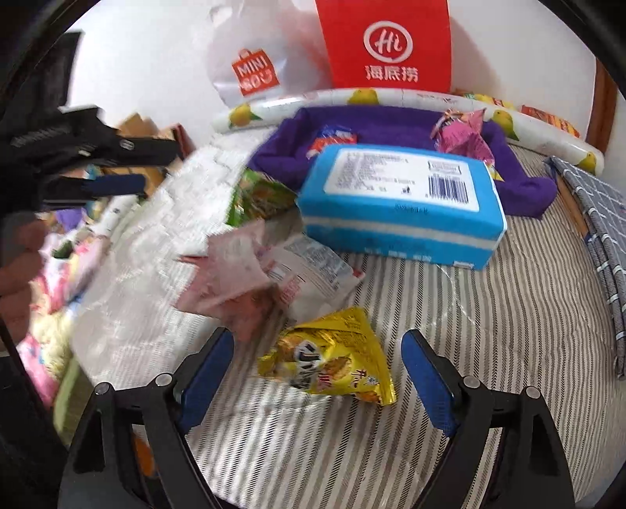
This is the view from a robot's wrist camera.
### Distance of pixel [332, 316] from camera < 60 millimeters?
No

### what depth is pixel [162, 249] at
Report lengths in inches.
Roughly 10.1 inches

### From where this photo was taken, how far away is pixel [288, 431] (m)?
Roughly 0.129 meters

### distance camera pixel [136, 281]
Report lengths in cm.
Roughly 23.4 centimeters

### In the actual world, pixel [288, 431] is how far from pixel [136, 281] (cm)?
Roughly 24.5 centimeters

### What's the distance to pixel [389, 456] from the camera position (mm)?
Roughly 110 millimeters

